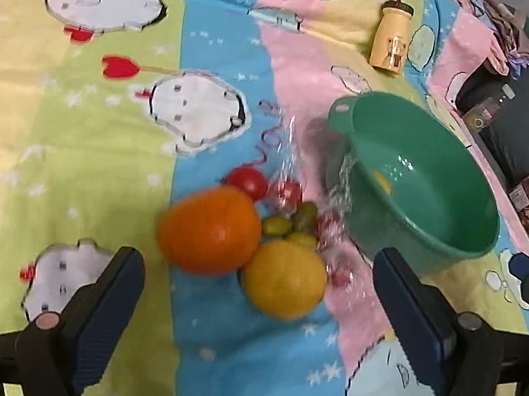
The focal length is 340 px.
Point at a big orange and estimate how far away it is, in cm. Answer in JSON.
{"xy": [211, 233], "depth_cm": 19.3}
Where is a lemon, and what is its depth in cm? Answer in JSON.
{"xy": [284, 278], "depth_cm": 19.9}
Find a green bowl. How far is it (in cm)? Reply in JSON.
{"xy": [423, 198], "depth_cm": 39.3}
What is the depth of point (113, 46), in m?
0.329
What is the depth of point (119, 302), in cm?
8.9
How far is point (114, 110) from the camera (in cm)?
27.6
